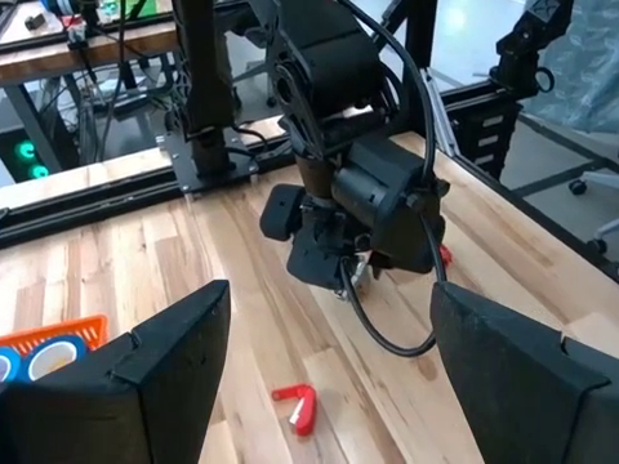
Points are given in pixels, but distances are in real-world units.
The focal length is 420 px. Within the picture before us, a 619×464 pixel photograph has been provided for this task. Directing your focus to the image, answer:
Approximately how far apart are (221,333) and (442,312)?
0.053m

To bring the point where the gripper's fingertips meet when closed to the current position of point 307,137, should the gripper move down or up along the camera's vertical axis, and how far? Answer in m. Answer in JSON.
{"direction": "up", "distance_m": 0.091}

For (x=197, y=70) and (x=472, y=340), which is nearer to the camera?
(x=472, y=340)

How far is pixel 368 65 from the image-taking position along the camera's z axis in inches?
12.20

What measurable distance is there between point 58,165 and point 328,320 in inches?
63.71

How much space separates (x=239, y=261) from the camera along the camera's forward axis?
54.9cm

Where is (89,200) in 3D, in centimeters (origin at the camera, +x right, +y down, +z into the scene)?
(-35.4, -5.1, 65.8)

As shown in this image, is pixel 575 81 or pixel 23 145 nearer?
pixel 23 145

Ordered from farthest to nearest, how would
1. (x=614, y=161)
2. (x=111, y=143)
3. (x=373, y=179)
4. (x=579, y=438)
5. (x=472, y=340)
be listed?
(x=111, y=143)
(x=614, y=161)
(x=373, y=179)
(x=472, y=340)
(x=579, y=438)

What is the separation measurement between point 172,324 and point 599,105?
8.650 feet

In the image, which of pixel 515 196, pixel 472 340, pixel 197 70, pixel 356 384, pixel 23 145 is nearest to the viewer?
pixel 472 340

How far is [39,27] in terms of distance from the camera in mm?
1595

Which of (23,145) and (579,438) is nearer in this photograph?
(579,438)

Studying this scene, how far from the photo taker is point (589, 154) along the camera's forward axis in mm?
2095

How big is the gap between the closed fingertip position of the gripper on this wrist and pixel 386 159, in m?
0.201

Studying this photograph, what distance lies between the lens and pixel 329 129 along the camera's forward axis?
305 mm

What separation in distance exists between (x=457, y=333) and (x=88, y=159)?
2449 mm

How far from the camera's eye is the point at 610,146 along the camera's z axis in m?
2.138

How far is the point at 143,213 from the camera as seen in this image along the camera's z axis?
2.098 feet

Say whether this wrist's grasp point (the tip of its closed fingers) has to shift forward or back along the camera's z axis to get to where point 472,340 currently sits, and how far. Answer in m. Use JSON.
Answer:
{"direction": "back", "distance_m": 0.022}

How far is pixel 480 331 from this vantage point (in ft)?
0.277

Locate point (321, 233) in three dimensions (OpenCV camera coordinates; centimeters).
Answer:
(1.1, 0.2, 38.0)

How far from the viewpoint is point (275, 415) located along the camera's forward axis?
0.388 meters

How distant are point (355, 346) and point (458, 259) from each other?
7.11 inches

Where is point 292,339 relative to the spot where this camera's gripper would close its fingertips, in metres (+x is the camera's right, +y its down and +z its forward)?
(-0.026, 0.096, 0.341)

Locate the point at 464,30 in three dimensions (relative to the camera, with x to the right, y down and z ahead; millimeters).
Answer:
(1262, -1645, 3439)

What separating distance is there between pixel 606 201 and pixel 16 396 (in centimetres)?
220.3
